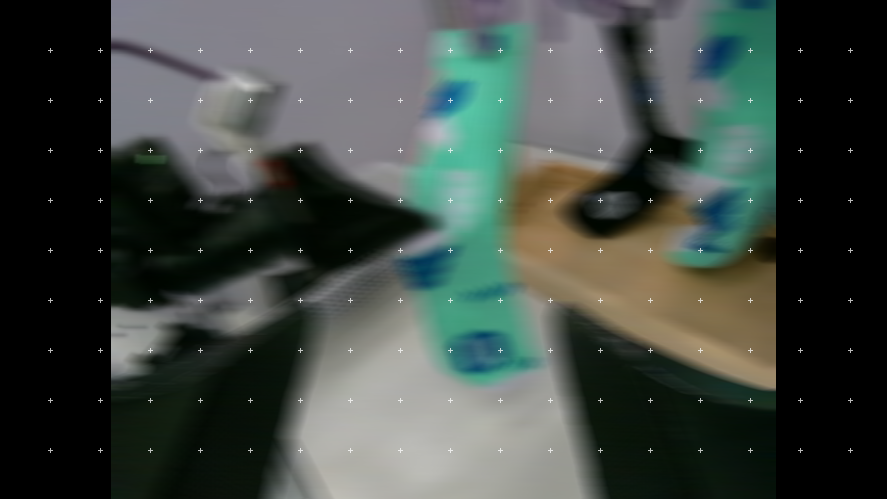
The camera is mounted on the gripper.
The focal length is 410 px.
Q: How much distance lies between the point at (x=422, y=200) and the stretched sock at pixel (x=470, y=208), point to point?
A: ~0.041 metres
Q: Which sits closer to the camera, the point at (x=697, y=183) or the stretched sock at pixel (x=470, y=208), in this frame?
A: the stretched sock at pixel (x=470, y=208)
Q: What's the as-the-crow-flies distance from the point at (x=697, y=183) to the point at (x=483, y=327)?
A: ~0.305 metres
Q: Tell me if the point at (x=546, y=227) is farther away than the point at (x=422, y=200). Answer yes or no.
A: yes
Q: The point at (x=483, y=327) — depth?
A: ~0.372 metres
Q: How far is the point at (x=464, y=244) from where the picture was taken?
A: ~0.344 metres
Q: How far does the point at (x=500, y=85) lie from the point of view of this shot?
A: ~0.341 metres
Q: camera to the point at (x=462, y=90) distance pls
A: ~0.348 metres
